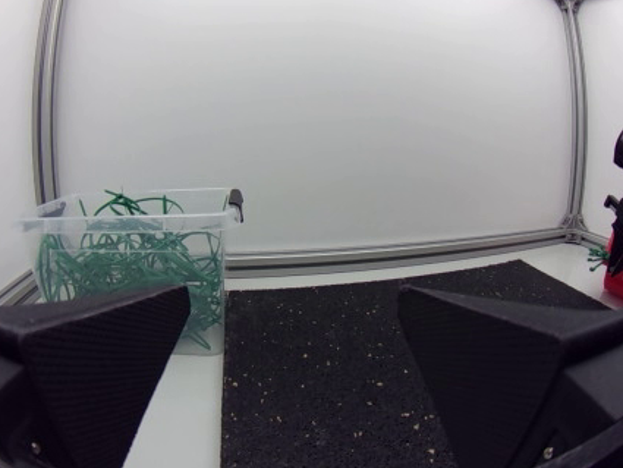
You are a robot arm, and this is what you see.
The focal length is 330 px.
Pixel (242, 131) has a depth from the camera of 0.575m.
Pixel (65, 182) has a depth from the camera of 0.523m.
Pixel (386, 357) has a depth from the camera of 0.354m.
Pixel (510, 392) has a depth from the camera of 0.052m.
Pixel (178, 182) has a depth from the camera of 0.576m.
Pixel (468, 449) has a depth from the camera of 0.062m.
